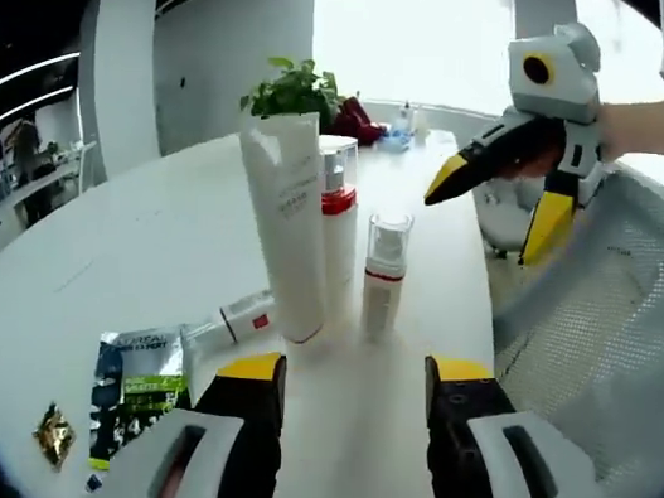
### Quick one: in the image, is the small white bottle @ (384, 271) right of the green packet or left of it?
right

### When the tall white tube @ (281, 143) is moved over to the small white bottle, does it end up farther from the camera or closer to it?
farther

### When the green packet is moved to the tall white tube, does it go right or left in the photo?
right

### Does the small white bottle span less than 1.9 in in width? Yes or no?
yes

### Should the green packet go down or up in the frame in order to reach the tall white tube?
up

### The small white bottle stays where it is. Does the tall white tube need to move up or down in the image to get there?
down

